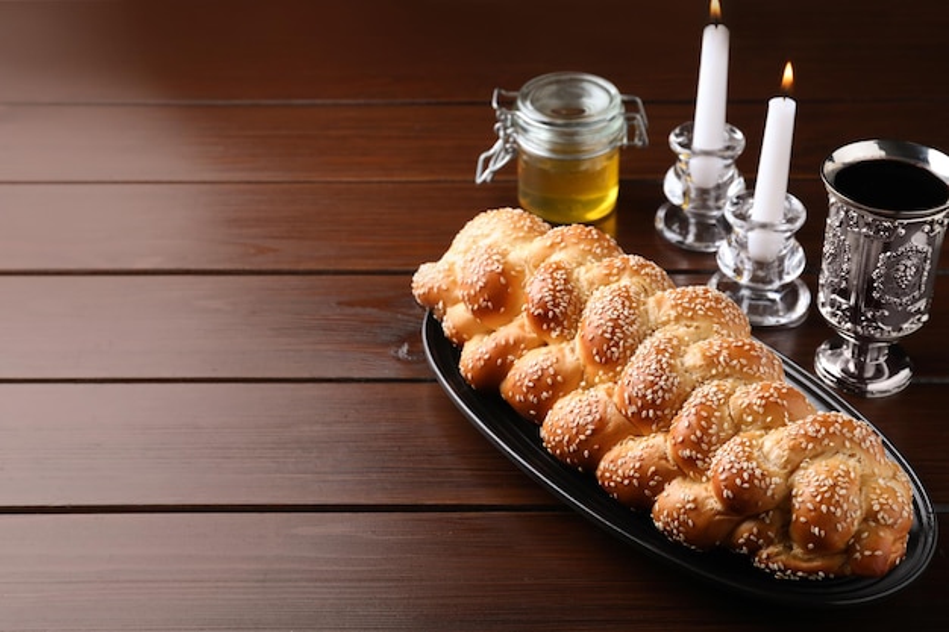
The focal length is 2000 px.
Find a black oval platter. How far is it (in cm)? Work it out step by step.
Position in the image: (640, 522)
Opposite edges: (426, 353), (913, 581)
Size in the image = sqrt((913 - 426)^2 + (581 - 353)^2) = 538 px
Real size: about 29.9 cm
Distance = focal length * real size / size in the image = 2000 * 29.9 / 538 = 111.2 cm
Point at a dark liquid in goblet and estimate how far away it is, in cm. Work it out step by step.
Position in the image: (892, 185)
Opposite edges: (834, 179), (948, 193)
Size in the image = sqrt((948 - 834)^2 + (193 - 179)^2) = 115 px
Real size: about 6.7 cm
Distance = focal length * real size / size in the image = 2000 * 6.7 / 115 = 116.5 cm
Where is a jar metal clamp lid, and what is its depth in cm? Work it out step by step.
Position in the image: (563, 120)
Opposite edges: (494, 131), (643, 108)
Size in the image = sqrt((643 - 494)^2 + (131 - 108)^2) = 151 px
Real size: about 10.2 cm
Distance = focal length * real size / size in the image = 2000 * 10.2 / 151 = 135.1 cm
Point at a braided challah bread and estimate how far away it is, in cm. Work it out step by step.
Position in the image: (663, 400)
Opposite edges: (449, 250), (899, 560)
Size in the image = sqrt((899 - 449)^2 + (560 - 250)^2) = 546 px
Real size: about 30.4 cm
Distance = focal length * real size / size in the image = 2000 * 30.4 / 546 = 111.4 cm
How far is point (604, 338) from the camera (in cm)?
113.6
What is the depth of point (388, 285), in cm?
133.1
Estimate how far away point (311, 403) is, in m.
1.23
